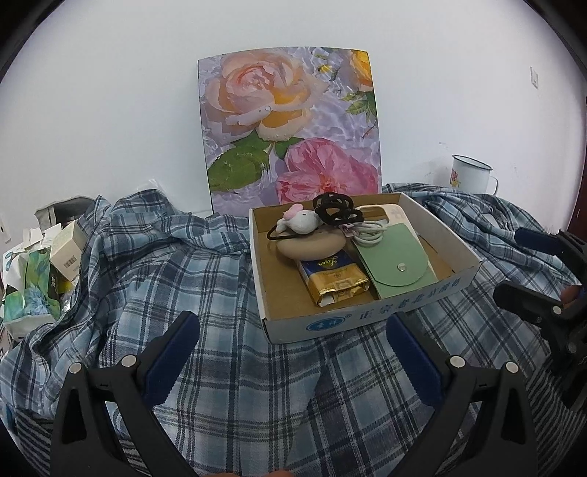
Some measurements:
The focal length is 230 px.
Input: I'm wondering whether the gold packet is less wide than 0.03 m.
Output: No.
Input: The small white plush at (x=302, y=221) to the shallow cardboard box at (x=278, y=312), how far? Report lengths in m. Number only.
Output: 0.094
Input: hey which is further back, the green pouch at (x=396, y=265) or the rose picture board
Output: rose picture board
